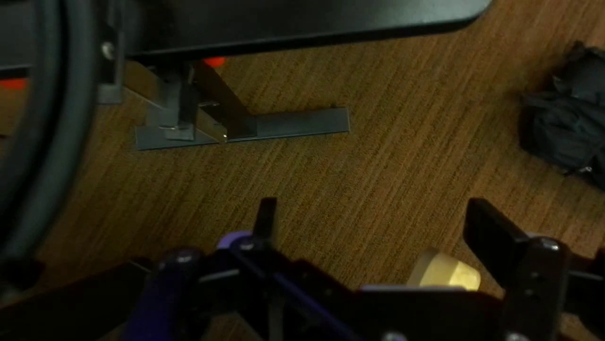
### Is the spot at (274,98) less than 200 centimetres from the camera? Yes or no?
Yes

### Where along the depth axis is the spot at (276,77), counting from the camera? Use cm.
~106.0 centimetres

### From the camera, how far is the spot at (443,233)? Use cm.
~103.8 centimetres

